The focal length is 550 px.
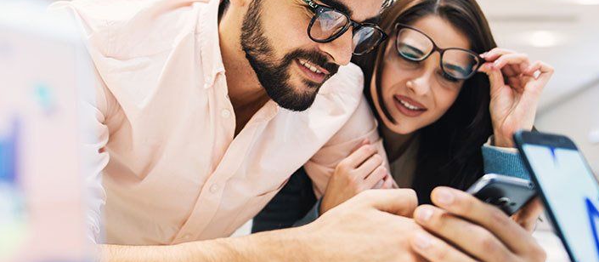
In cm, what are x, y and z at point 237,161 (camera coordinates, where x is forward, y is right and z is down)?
(128, -14, 7)

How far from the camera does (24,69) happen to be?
0.36 meters

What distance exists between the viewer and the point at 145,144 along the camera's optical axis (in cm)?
124

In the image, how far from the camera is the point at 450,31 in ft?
5.61

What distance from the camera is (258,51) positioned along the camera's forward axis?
1.37m

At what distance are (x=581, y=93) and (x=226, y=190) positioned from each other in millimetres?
9676

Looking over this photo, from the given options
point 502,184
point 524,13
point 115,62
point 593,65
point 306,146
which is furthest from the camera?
point 593,65

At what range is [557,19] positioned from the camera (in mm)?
6290

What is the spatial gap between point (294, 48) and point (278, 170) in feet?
0.98

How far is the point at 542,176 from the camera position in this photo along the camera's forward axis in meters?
0.63

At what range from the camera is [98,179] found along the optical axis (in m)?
0.99

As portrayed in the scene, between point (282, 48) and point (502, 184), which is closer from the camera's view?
point (502, 184)

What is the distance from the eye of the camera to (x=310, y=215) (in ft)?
4.89

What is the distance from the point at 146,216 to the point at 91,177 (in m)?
0.51

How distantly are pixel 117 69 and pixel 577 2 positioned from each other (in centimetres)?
585

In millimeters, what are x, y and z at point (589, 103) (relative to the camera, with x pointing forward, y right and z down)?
(9359, 4787, -466)

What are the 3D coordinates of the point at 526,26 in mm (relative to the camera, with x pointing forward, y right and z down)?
(6445, 2608, -1204)

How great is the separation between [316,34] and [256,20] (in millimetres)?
182

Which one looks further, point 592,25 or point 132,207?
point 592,25

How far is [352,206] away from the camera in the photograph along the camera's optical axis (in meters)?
0.75

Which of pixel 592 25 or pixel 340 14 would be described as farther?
pixel 592 25

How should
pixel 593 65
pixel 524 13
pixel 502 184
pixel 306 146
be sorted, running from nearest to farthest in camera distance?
1. pixel 502 184
2. pixel 306 146
3. pixel 524 13
4. pixel 593 65

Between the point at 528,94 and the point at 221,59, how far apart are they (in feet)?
2.81
